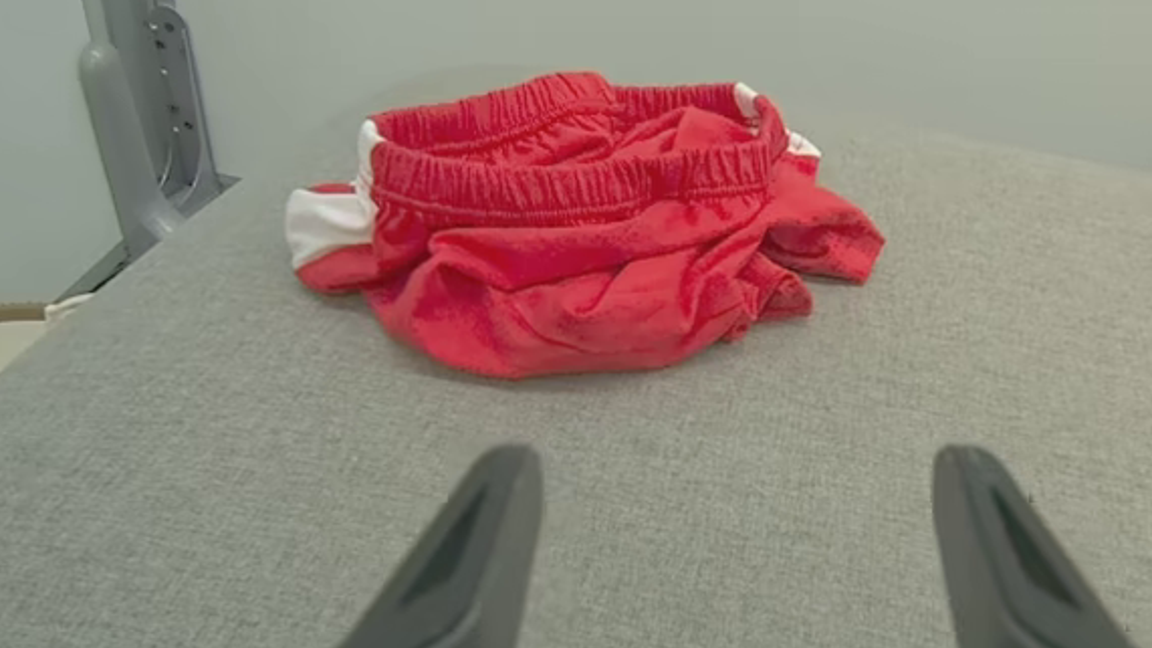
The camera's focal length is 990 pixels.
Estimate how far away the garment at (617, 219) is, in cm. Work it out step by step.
Actual size: about 20.1 cm
Opposite edges: (290, 242), (851, 204)
Size in the image = sqrt((851 - 290)^2 + (242 - 204)^2) = 562 px
Depth = focal length * actual size / size in the image = 990 * 20.1 / 562 = 35.4 cm
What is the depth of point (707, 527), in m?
0.281
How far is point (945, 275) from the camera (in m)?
0.395
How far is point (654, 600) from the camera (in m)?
0.261
